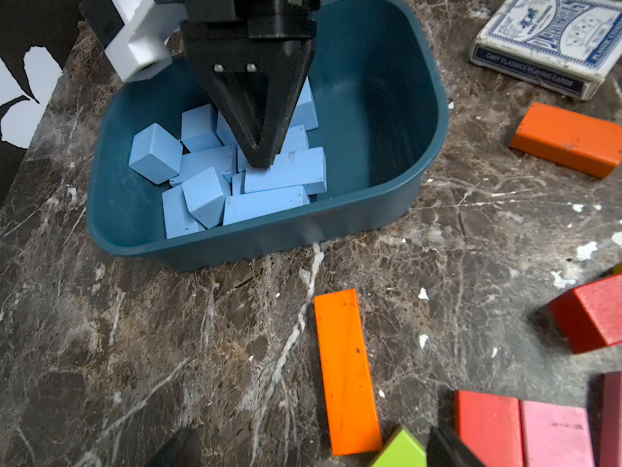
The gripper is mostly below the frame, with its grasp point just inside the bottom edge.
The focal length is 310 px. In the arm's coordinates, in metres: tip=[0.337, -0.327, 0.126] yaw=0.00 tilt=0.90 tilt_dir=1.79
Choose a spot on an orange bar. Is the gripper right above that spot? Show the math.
Orange bar: pixel (353, 421)
Spot straight below the gripper: (352, 423)
Offset right in the picture ≈ 0.001 m
Offset up in the picture ≈ 0.000 m
Picture right, in the arm's axes = (cos(yaw), sin(yaw)) = (cos(0.00), sin(0.00)) = (1.000, 0.000)
Picture up, in the arm's axes = (-sin(yaw), cos(yaw)) = (0.000, 1.000)
Move = offset right × picture right + offset up × picture up = 0.001 × (1.000, 0.000) + 0.000 × (0.000, 1.000) = (0.001, 0.000) m
New position = tip + move = (0.337, -0.327) + (0.001, 0.000) = (0.338, -0.327) m
Length of the move = √(0.001² + 0.000²) = 0.001 m
Lined up (within 0.02 m)? 0.001 < 0.02, so yes
